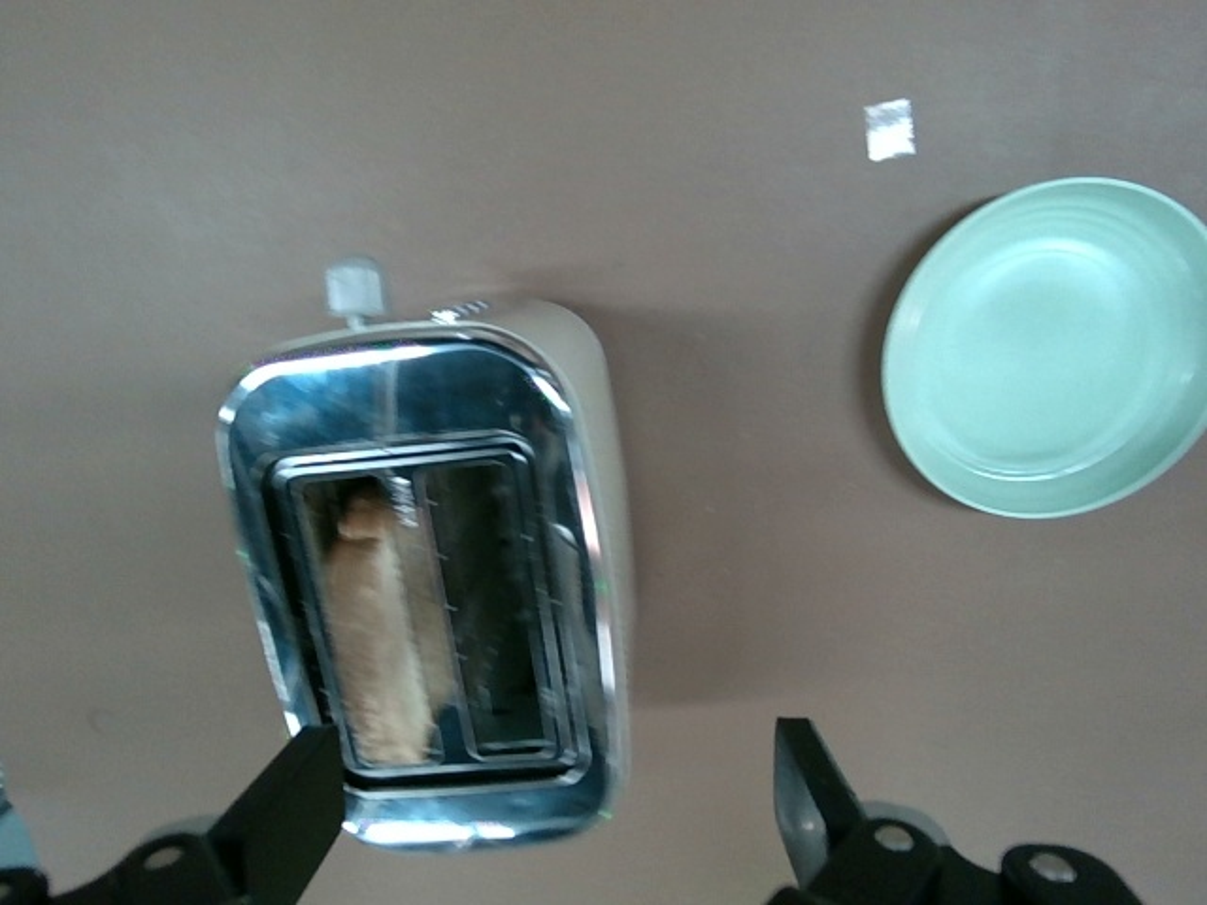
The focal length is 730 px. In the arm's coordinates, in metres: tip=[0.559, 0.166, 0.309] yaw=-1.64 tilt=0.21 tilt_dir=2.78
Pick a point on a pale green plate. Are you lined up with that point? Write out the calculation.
Pale green plate: at (1045, 372)
Spot straight below the gripper: (606, 503)
Offset right in the image ≈ 0.258 m
Offset up in the image ≈ 0.026 m
Image right, in the arm's axes = (cos(yaw), sin(yaw)) = (cos(-1.64), sin(-1.64)) = (-0.069, -0.998)
Image up, in the arm's axes = (-sin(yaw), cos(yaw)) = (0.998, -0.069)
Move = offset right * image right + offset up * image up = 0.258 * (-0.069, -0.998) + 0.026 * (0.998, -0.069) = (0.008, -0.259) m
Target = tip + move = (0.559, 0.166) + (0.008, -0.259) = (0.567, -0.093) m
Distance to move = sqrt(0.008^2 + (-0.259)^2) = 0.259 m
Lined up (within 0.02 m)? 0.259 >= 0.02, so no
